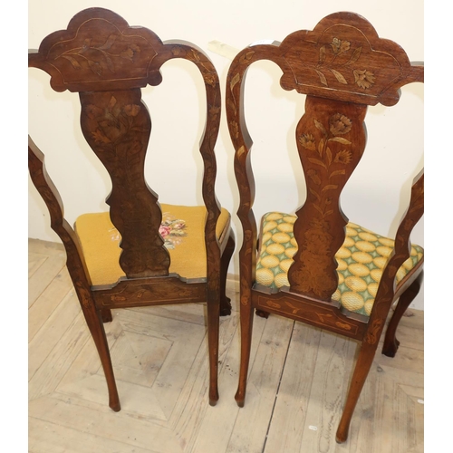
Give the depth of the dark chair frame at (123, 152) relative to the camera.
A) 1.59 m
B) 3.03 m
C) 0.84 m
A
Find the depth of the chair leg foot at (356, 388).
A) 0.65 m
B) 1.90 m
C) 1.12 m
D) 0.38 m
B
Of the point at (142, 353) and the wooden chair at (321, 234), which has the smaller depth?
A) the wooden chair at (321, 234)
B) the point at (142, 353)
A
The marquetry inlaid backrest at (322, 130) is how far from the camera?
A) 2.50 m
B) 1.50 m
B
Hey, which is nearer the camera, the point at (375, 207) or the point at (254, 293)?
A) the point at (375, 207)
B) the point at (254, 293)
B
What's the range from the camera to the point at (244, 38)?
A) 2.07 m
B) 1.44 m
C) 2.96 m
A
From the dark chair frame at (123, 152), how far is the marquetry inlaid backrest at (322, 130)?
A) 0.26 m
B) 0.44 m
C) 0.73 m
B
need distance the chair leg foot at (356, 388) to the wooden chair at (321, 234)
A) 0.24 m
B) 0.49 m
B
